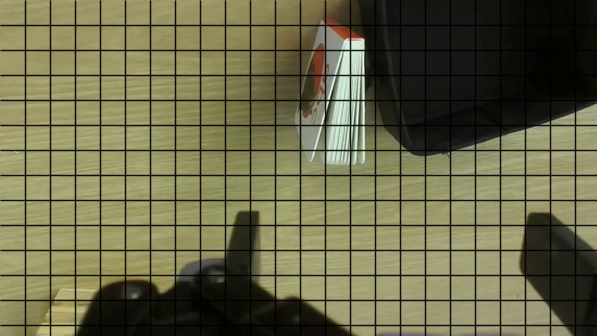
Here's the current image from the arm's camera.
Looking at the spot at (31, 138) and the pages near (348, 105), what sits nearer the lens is the pages near (348, 105).
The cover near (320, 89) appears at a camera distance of 0.349 m.
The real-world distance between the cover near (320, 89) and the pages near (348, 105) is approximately 0.030 m.
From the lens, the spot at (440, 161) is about 0.460 m away.
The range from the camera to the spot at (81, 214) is 0.443 m.
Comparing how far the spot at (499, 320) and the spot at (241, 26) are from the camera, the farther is the spot at (499, 320).
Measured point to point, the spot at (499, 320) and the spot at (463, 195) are 0.178 m apart.
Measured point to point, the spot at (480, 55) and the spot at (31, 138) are 0.388 m apart.
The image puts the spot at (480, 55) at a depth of 0.417 m.
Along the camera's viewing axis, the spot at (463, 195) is 0.478 m out.
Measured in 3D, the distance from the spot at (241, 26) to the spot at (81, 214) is 0.223 m.
